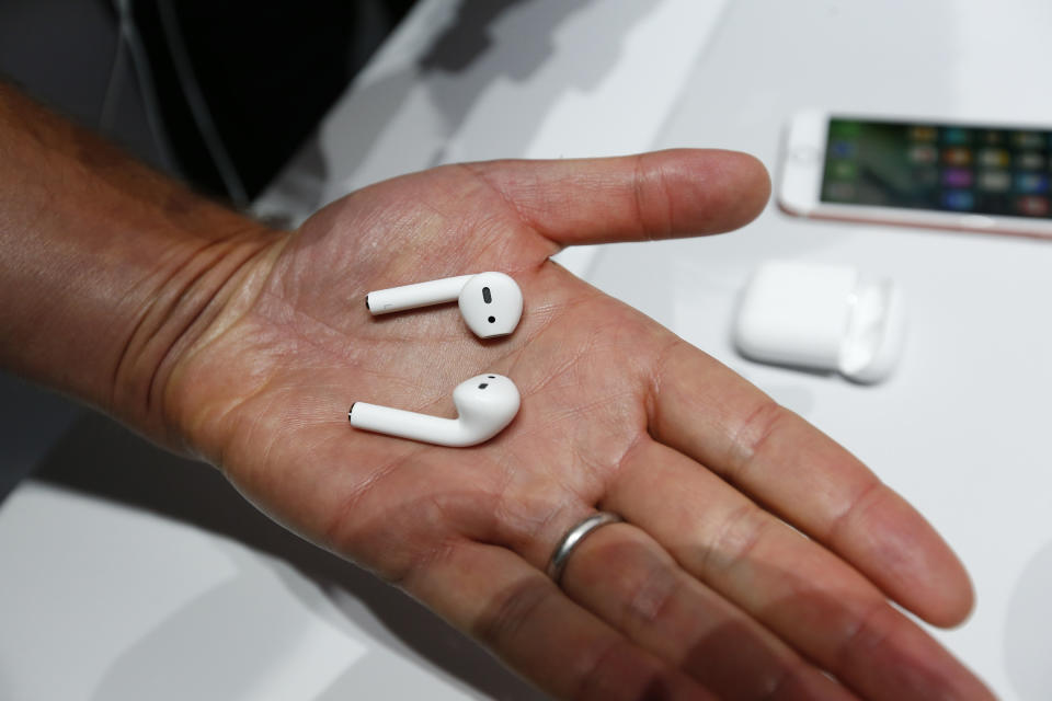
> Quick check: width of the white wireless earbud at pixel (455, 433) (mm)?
The span of the white wireless earbud at pixel (455, 433) from edge to edge is 14 mm.
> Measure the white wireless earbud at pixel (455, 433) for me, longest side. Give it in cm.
Judging from the image, the white wireless earbud at pixel (455, 433) is about 3.9 cm long.
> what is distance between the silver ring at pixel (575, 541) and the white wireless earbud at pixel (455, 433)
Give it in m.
Taking depth into account, the silver ring at pixel (575, 541) and the white wireless earbud at pixel (455, 433) are 0.039 m apart.
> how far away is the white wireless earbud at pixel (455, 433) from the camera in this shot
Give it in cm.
Relative to the camera, the white wireless earbud at pixel (455, 433) sits at a depth of 31.1 cm.
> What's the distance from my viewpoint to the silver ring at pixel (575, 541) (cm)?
In camera coordinates, the silver ring at pixel (575, 541) has a depth of 29.7 cm.
